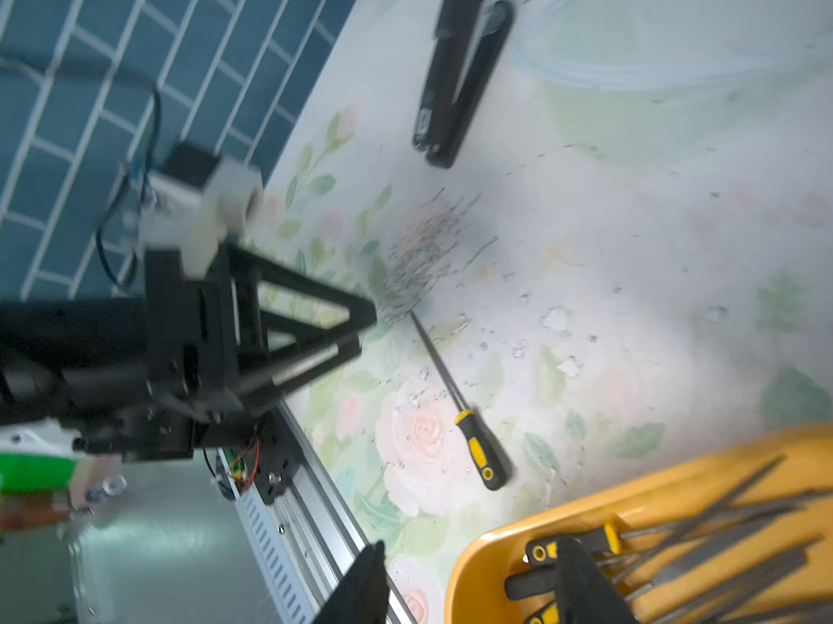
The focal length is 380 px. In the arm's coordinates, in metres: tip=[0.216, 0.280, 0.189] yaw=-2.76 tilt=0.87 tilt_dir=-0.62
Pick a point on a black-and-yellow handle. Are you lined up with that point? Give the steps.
Black-and-yellow handle: at (480, 437)
Going straight down, the gripper lands at: (612, 485)
Gap right in the image ≈ -0.093 m
Gap up in the image ≈ 0.028 m
Image right, in the arm's axes = (cos(yaw), sin(yaw)) = (cos(-2.76), sin(-2.76)) = (-0.928, -0.372)
Image up, in the arm's axes = (-sin(yaw), cos(yaw)) = (0.372, -0.928)
Move = gap right × image right + gap up × image up = -0.093 × (-0.928, -0.372) + 0.028 × (0.372, -0.928) = (0.097, 0.009) m
New position = tip + move = (0.216, 0.280) + (0.097, 0.009) = (0.313, 0.289) m
Distance to move = √(0.097² + 0.009²) = 0.097 m
Lined up (within 0.02 m)? 0.097 ≥ 0.02, so no
